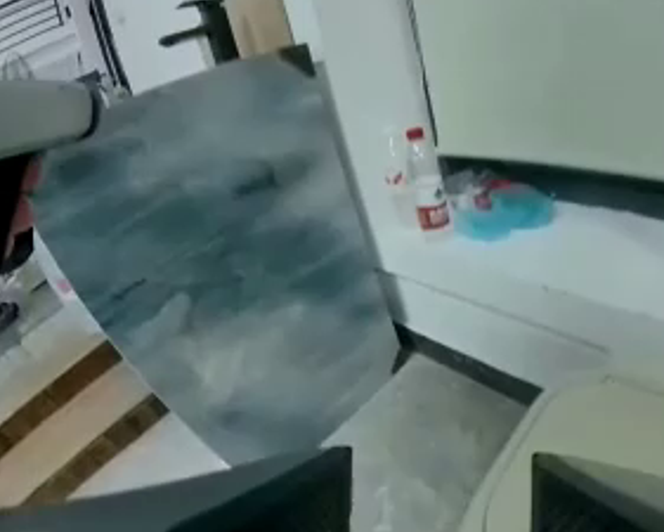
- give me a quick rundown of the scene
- A large panel with a cloudy grey-blue surface stands at an angle near a white wall and ledge. Plastic bottles and a crumpled blue plastic item sit on the ledge, with a pale rounded surface at lower right. The left side shows a floor with brown strips and some background clutter.
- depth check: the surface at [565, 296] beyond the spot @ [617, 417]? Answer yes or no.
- yes
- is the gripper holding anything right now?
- No, nothing is visible between the gripper's dark jaws at the bottom of the frame.
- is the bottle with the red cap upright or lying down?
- It's standing upright.
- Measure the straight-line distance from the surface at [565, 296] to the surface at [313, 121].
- 52.7 cm
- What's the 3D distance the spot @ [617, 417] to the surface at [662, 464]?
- 6.6 cm
